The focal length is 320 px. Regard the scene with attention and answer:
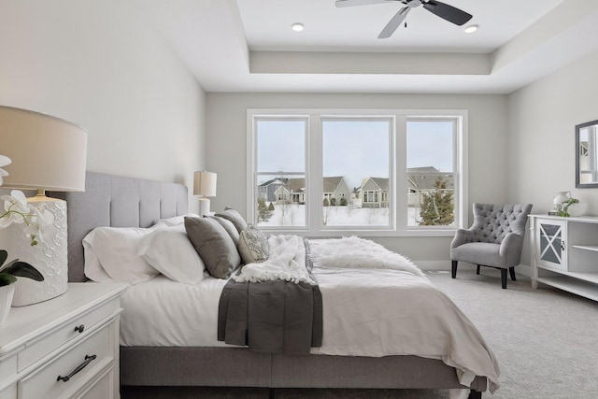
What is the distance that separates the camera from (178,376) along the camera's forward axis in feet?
5.18

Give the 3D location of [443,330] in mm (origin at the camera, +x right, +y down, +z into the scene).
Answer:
(704, 638, 1543)

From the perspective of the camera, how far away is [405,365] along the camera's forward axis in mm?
1575

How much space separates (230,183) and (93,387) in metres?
3.54

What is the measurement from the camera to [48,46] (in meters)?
1.53

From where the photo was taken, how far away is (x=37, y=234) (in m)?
0.95

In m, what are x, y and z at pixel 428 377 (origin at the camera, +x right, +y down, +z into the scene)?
(0.64, 0.89, 1.57)

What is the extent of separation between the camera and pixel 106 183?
184 cm

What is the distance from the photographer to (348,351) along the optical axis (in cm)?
156

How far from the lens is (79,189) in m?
1.12

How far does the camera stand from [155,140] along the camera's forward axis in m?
2.80

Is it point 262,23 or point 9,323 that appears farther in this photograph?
point 262,23

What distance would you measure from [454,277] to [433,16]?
3.09m

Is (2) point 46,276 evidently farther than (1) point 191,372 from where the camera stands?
No

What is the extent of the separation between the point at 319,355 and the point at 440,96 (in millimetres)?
4288

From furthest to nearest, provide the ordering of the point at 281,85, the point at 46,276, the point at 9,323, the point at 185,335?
1. the point at 281,85
2. the point at 185,335
3. the point at 46,276
4. the point at 9,323

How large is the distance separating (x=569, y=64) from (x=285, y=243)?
12.8ft

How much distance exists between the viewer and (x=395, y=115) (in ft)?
15.2

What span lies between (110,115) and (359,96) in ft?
11.2

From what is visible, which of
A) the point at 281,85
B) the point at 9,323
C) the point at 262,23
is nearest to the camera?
the point at 9,323

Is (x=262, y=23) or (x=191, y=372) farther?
(x=262, y=23)

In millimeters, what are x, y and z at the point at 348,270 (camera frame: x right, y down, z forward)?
(319, 453, 2016)

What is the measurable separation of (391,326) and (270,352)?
2.01ft
